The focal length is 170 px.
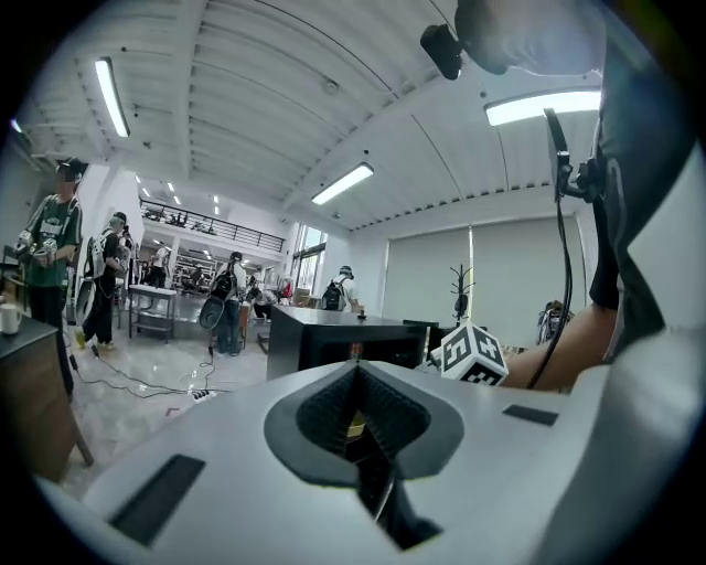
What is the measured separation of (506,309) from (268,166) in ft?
13.188

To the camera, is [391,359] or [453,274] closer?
[391,359]

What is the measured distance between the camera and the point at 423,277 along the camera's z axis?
289.4 centimetres

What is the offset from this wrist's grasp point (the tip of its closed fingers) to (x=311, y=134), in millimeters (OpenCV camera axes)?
(-479, -1674, 1354)

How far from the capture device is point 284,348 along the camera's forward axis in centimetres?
33.6

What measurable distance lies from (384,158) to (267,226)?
3.579 metres

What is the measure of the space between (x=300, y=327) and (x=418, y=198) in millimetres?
2800

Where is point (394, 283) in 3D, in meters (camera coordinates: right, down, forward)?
(0.813, 0.063, 3.300)

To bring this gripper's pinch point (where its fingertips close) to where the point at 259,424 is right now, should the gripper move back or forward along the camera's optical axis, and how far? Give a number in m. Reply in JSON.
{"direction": "back", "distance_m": 0.057}

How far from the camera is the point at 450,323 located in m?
2.463

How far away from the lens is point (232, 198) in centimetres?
236.7

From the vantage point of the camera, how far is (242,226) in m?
3.784

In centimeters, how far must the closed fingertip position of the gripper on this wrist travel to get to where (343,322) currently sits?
23.5

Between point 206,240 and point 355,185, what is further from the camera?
point 206,240

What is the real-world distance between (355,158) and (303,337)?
7.322 ft

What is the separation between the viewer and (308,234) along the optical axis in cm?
444.6

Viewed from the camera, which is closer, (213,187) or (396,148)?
(396,148)

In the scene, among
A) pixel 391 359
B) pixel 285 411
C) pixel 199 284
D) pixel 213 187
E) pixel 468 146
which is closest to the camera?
pixel 285 411

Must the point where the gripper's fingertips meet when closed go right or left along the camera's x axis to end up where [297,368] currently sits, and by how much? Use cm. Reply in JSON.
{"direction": "left", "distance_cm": 10.3}

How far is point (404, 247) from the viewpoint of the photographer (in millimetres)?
3198

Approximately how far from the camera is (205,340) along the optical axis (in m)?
2.156

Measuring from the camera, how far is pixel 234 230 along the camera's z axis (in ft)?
12.088

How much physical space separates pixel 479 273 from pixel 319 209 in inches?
121.35

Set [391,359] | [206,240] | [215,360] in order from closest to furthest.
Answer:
1. [391,359]
2. [215,360]
3. [206,240]

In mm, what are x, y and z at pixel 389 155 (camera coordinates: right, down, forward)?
(424, -1483, 1677)

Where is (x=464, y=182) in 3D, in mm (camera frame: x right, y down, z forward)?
(1526, -1343, 1849)

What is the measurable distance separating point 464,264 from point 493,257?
46.0 cm
